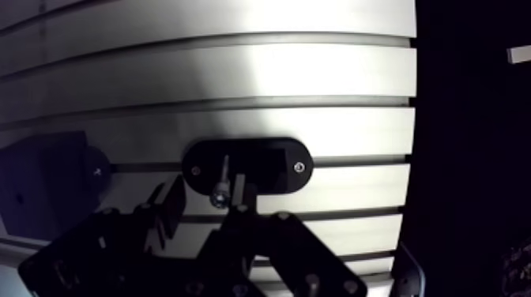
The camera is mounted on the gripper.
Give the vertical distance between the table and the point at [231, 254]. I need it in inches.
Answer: 5.8
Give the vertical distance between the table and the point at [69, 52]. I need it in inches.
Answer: 0.0
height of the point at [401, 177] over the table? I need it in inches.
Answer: 0.0
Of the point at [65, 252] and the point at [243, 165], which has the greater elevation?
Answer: point at [65, 252]
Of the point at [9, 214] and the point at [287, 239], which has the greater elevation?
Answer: point at [287, 239]
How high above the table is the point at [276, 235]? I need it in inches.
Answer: 5.0
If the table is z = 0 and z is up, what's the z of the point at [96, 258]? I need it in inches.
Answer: 5.5
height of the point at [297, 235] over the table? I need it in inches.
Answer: 5.2
